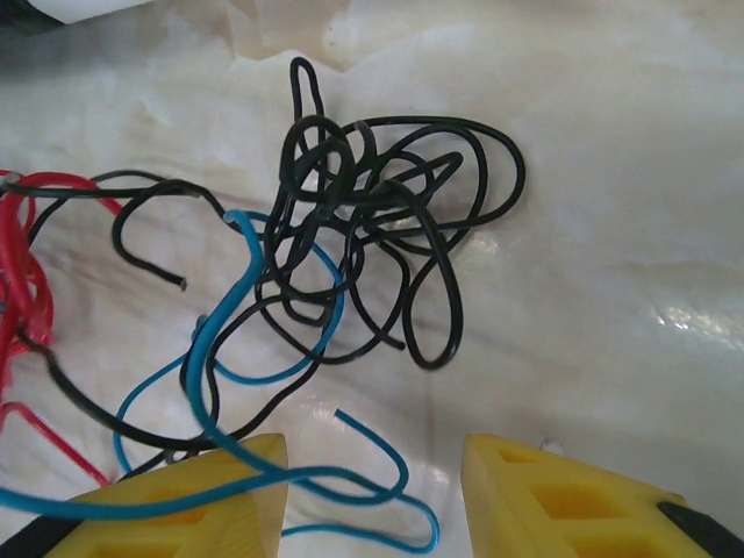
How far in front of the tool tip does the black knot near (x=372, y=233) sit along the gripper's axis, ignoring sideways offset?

The black knot near (x=372, y=233) is 3.4 cm ahead.

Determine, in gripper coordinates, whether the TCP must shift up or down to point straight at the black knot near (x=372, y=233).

Move up.

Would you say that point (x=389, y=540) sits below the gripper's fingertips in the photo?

Yes.

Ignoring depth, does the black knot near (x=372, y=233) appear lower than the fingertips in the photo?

No.

